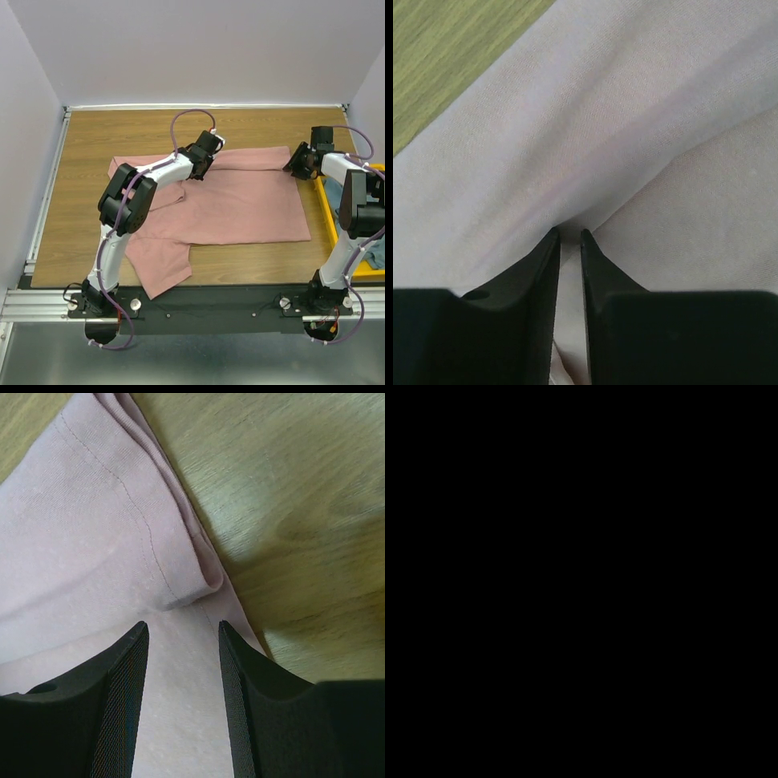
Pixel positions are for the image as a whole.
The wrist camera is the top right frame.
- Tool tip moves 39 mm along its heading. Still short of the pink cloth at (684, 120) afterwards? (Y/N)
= N
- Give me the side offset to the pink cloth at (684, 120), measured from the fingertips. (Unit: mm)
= right: 48
